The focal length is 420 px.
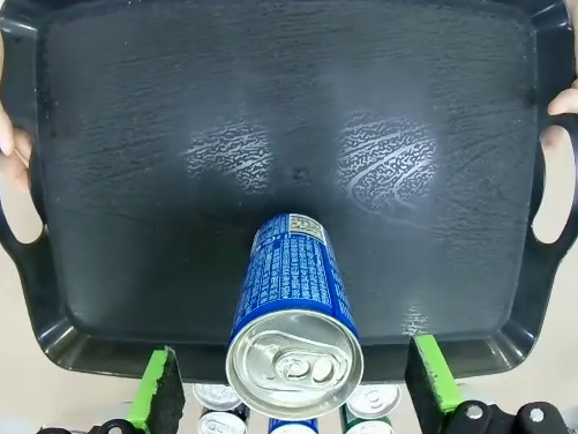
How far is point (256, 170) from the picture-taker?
32.8 centimetres

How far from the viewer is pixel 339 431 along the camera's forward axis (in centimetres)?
54.0

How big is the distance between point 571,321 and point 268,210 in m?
0.489

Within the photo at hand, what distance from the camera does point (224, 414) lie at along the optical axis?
1.252 ft

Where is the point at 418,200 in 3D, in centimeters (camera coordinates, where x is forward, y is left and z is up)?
(33.3, -10.7, 1.5)

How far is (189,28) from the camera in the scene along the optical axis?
297 mm

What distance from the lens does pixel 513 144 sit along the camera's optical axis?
31.9 cm

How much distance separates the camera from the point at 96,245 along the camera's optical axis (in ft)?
1.136

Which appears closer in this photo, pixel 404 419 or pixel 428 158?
pixel 428 158

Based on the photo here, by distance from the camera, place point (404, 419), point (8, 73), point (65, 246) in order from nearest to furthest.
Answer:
1. point (8, 73)
2. point (65, 246)
3. point (404, 419)

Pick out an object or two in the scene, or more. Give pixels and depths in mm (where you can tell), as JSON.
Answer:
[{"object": "can", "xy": [293, 302]}, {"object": "tray", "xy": [180, 95], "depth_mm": 311}]

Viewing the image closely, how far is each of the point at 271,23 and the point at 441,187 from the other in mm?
188

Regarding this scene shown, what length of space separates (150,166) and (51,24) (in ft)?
0.516

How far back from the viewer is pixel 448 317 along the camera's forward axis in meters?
0.364

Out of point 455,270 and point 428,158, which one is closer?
point 428,158

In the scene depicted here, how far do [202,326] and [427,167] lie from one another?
0.792 ft

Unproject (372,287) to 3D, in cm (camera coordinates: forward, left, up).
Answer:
(35.4, -7.3, -6.1)

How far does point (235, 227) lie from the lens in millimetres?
340
